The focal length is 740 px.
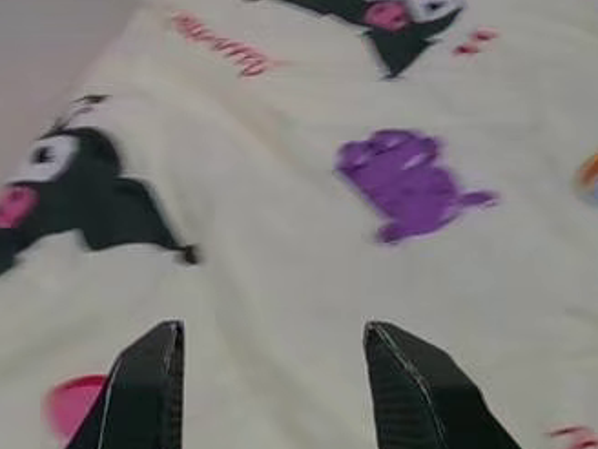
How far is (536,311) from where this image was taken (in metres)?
0.473

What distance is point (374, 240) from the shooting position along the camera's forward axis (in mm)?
520

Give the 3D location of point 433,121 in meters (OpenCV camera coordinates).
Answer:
(0.107, -0.083, 0.622)

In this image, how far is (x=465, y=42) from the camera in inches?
28.31

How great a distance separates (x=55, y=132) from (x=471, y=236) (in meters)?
0.337

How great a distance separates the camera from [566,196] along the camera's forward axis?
55.1cm

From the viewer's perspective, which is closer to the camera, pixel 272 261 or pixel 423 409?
pixel 423 409

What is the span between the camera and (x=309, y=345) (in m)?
0.442

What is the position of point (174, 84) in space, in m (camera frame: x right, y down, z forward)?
(-0.112, -0.124, 0.659)

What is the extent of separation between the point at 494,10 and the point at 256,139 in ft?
0.994

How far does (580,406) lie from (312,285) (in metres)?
0.168

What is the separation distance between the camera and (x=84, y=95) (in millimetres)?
646

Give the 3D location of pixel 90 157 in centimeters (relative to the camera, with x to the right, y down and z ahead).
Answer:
(-16.2, -5.1, 56.5)

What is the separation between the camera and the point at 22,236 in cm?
50.6

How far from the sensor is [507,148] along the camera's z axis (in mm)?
592

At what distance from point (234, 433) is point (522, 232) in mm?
252

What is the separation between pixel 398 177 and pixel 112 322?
242 mm

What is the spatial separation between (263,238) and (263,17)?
33.3cm

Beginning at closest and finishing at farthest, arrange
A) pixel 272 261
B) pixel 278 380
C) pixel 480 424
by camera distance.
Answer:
pixel 480 424, pixel 278 380, pixel 272 261

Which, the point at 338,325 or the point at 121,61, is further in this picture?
the point at 121,61

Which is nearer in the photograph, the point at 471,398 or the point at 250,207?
the point at 471,398

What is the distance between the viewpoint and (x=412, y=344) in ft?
0.343

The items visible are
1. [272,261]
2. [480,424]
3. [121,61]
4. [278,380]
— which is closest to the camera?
[480,424]
